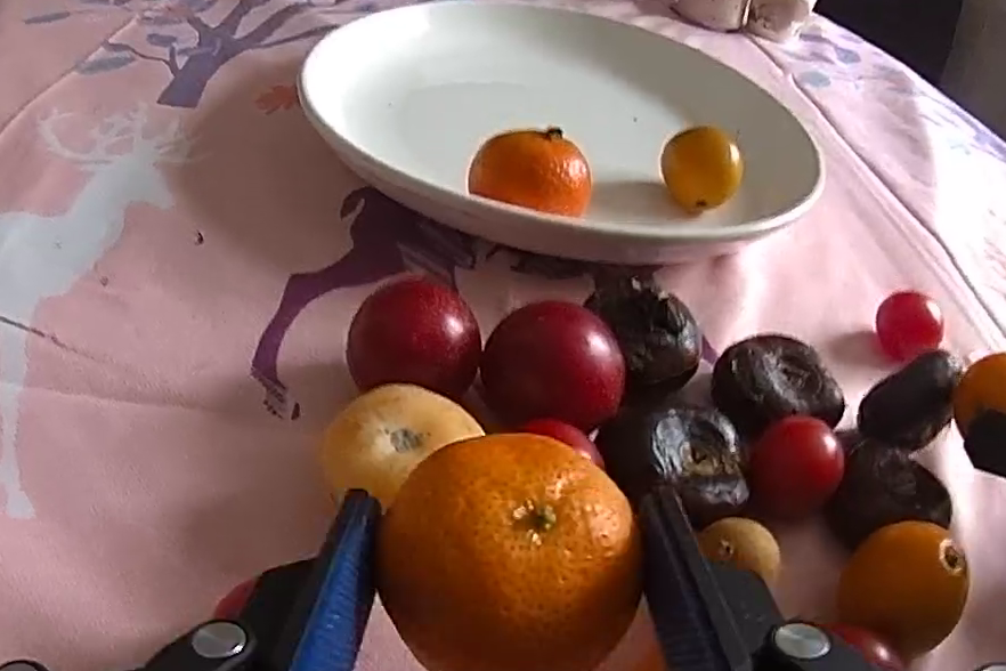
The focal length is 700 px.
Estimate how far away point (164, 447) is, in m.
0.181
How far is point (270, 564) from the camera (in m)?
0.162
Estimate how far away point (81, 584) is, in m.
0.143
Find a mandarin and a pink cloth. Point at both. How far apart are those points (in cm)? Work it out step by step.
Mandarin: pixel (508, 539), depth ≈ 9.8 cm
Pink cloth: pixel (19, 394), depth ≈ 18.0 cm
Offset in the image plane ≈ 15.3 cm
Depth offset = 18.0 - 9.8 = 8.2 cm
Distance = sqrt(offset in the image plane^2 + depth offset^2) = sqrt(15.3^2 + 8.2^2) = 17.4 cm
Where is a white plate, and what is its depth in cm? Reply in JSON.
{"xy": [406, 90], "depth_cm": 35.2}
